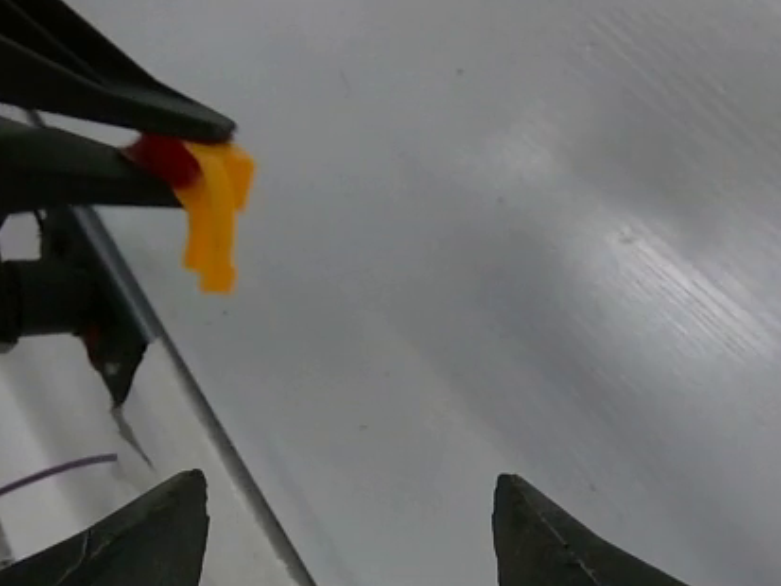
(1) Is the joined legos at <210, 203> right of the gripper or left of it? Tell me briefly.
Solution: My answer: left.
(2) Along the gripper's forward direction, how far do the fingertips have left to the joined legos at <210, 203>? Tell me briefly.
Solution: Looks like 0.088 meters.
